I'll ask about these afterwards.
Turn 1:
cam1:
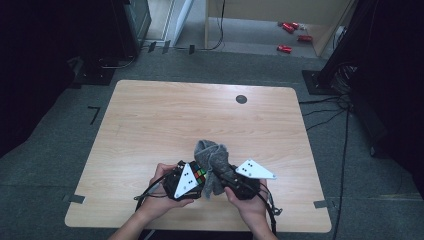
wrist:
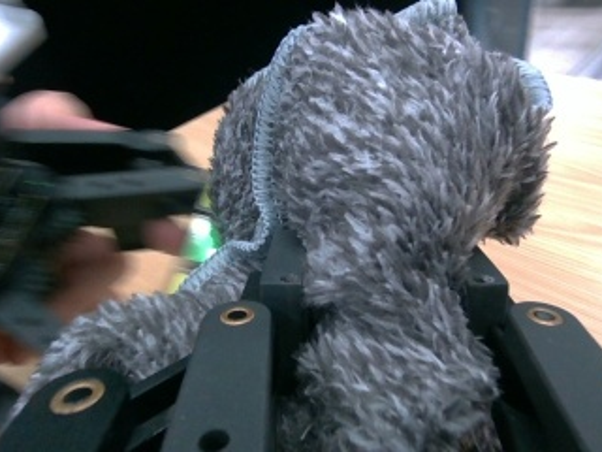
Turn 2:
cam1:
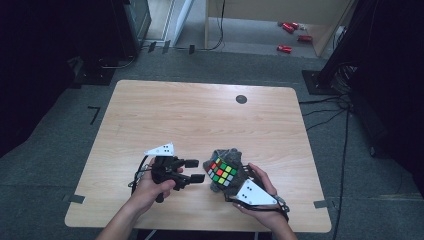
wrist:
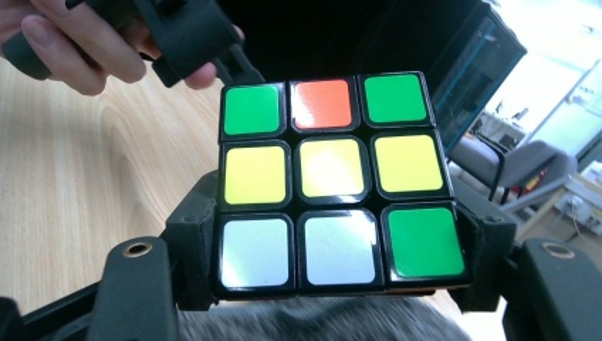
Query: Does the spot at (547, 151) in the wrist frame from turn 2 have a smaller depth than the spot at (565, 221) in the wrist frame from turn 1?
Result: No
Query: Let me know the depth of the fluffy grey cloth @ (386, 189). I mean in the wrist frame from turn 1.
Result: Roughly 7.2 centimetres
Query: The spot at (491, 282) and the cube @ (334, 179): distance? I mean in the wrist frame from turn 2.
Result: Roughly 4.4 centimetres
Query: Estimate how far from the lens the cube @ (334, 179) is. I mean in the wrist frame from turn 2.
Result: Roughly 8.3 centimetres
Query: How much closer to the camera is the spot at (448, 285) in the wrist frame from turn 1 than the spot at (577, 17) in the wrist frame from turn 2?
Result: 357.9 centimetres
